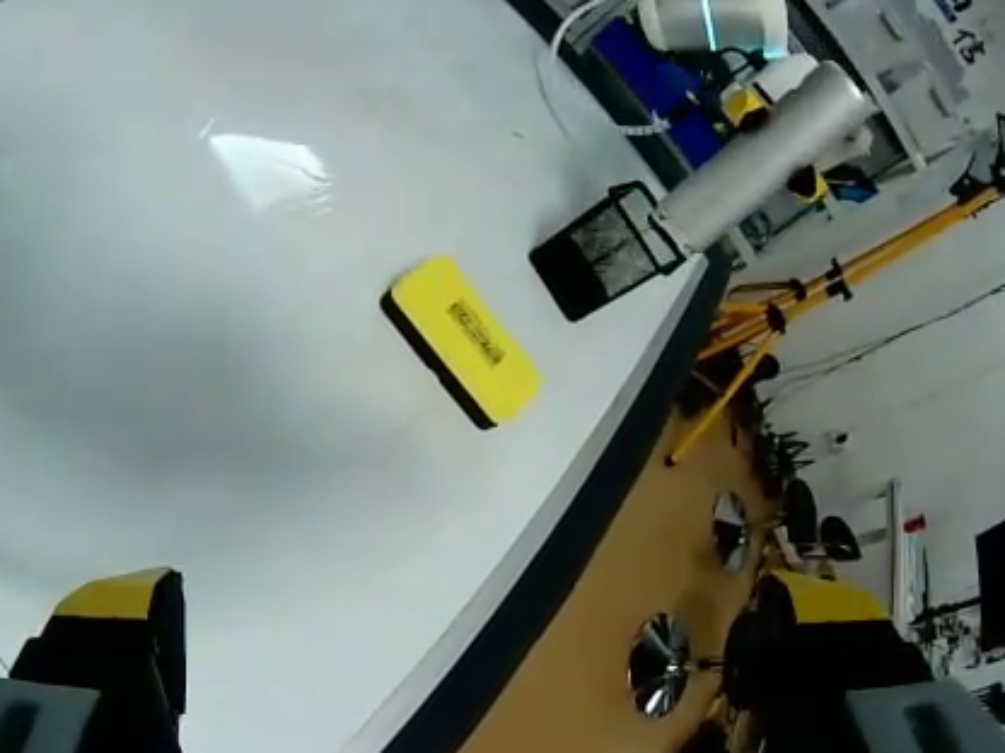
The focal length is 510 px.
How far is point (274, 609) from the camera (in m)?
0.206
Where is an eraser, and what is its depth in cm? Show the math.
Location: (465, 343)
Edge pixels: (408, 270), (518, 411)
Size in pixels = sqrt((518 - 408)^2 + (411 - 270)^2) = 179 px
Physical size: about 11.0 cm
Distance from the camera = focal length * physical size / size in pixels = 510 * 11.0 / 179 = 31.3 cm
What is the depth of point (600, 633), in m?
1.320
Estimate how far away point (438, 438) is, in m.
0.301
